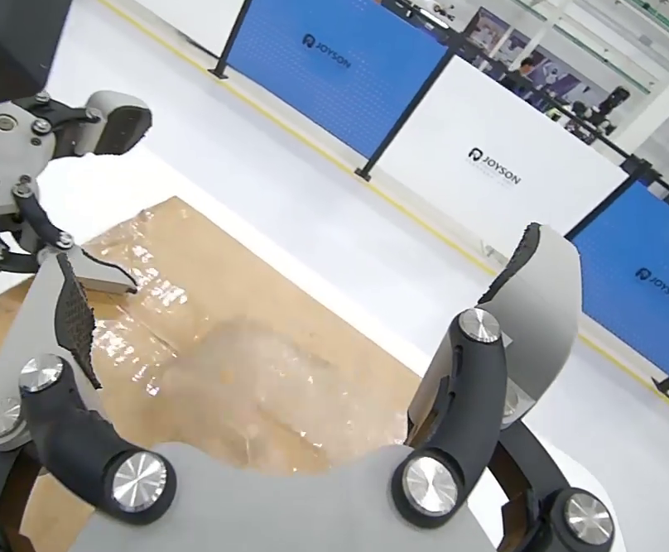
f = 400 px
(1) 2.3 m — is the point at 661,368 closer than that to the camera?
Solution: Nope.
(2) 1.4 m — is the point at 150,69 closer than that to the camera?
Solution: Nope.
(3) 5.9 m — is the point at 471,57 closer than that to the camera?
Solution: Yep.
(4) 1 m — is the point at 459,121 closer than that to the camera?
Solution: Nope.
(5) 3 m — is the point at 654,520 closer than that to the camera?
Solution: Yep.
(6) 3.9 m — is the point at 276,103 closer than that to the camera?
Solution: Yep.
